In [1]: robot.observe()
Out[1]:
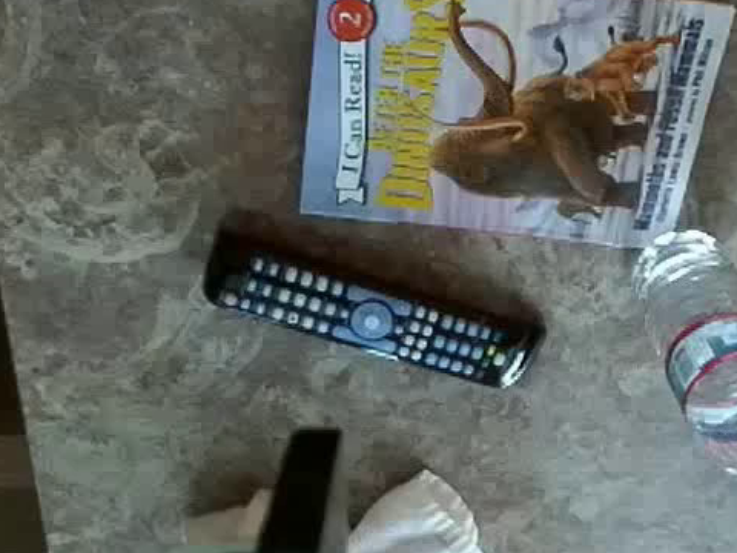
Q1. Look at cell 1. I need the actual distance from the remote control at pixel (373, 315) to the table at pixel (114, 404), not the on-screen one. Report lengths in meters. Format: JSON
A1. {"answer_m": 0.193}

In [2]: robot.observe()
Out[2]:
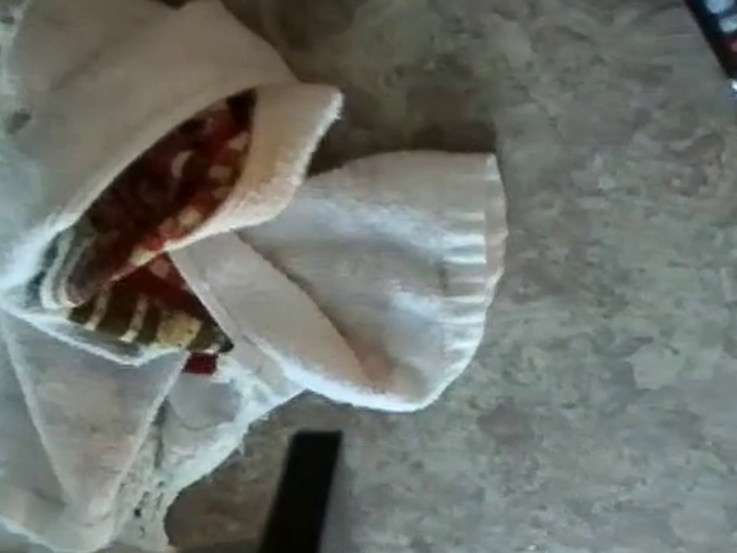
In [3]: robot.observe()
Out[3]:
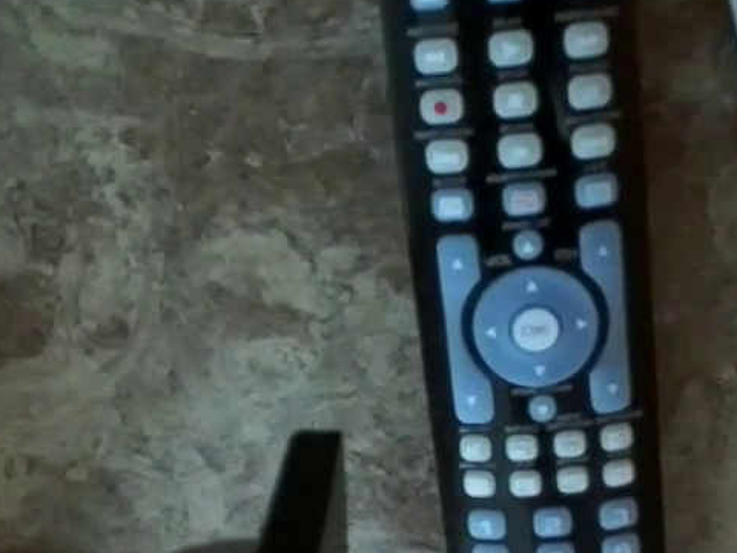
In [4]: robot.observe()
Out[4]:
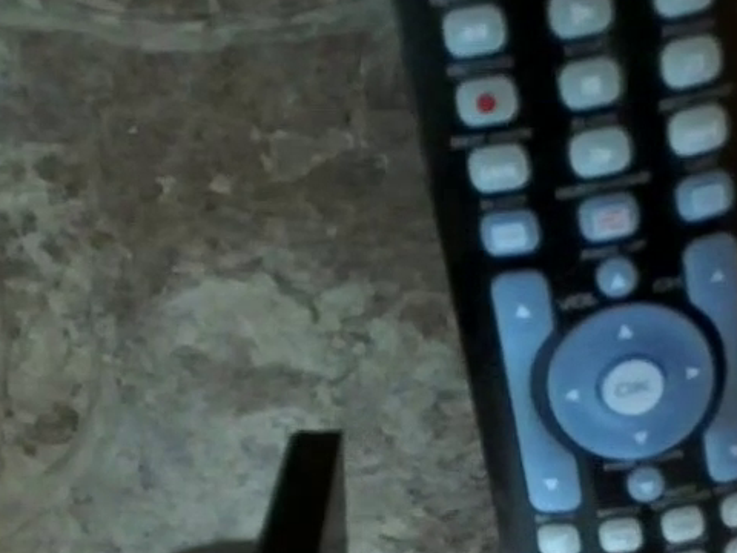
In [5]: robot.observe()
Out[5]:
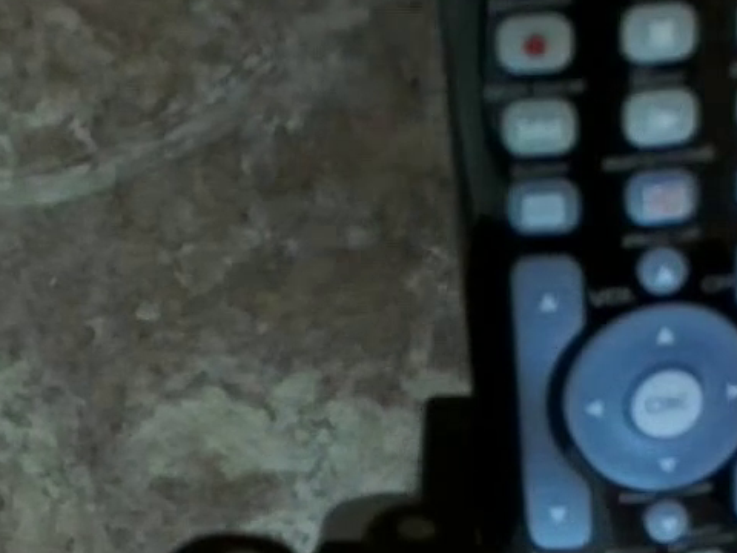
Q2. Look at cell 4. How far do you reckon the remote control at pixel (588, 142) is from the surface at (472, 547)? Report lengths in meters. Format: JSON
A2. {"answer_m": 0.088}

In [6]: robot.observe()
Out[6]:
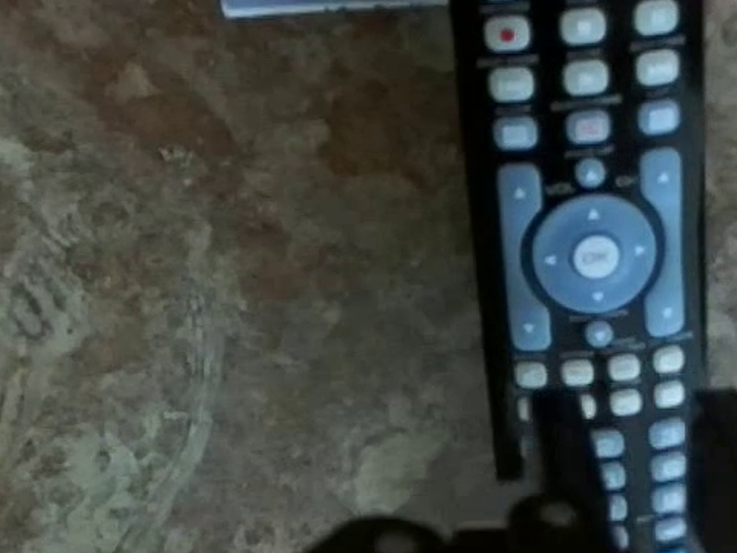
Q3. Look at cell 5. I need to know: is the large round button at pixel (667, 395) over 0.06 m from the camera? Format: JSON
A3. {"answer": true}

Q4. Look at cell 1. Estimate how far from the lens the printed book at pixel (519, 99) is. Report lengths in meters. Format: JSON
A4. {"answer_m": 0.644}

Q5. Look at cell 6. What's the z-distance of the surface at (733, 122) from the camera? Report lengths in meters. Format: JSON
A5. {"answer_m": 0.241}

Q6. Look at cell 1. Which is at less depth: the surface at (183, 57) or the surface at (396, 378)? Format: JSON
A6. {"answer": "surface at (183, 57)"}

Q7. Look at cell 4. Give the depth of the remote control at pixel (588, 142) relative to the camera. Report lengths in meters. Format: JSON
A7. {"answer_m": 0.150}

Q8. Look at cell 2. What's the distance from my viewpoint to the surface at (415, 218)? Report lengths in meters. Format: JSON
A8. {"answer_m": 0.413}

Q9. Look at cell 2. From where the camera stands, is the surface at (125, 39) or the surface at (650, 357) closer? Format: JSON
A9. {"answer": "surface at (125, 39)"}

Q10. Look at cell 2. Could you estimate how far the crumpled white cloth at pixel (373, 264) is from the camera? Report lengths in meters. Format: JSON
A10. {"answer_m": 0.428}

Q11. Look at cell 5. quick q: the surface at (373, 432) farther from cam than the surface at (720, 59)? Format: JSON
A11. {"answer": true}

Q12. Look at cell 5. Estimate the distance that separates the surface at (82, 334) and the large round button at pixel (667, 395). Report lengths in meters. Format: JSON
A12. {"answer_m": 0.098}

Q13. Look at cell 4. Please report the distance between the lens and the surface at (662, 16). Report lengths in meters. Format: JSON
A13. {"answer_m": 0.146}

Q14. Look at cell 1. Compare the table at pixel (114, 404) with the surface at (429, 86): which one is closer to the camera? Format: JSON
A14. {"answer": "surface at (429, 86)"}

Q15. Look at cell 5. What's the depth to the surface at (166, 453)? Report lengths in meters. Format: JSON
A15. {"answer_m": 0.193}

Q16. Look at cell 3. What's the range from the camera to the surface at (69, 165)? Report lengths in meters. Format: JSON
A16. {"answer_m": 0.250}

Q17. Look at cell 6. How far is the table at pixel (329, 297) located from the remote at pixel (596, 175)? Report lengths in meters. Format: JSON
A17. {"answer_m": 0.085}

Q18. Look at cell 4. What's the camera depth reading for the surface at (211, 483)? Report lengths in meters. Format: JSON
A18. {"answer_m": 0.201}

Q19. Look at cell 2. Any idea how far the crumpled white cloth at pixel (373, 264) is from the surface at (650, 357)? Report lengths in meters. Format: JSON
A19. {"answer_m": 0.127}

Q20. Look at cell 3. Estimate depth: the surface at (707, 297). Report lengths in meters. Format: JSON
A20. {"answer_m": 0.243}

